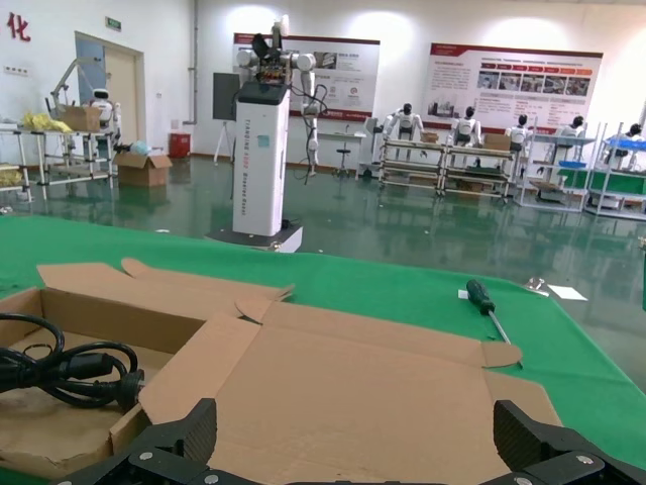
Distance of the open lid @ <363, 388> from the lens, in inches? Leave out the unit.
15.2
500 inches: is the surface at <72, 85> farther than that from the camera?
no
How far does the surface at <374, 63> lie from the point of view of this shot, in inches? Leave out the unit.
242.0
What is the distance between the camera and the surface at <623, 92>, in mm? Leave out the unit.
5666
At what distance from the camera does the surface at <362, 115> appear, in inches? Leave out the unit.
252.3
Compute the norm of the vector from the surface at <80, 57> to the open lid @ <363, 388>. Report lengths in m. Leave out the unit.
6.354
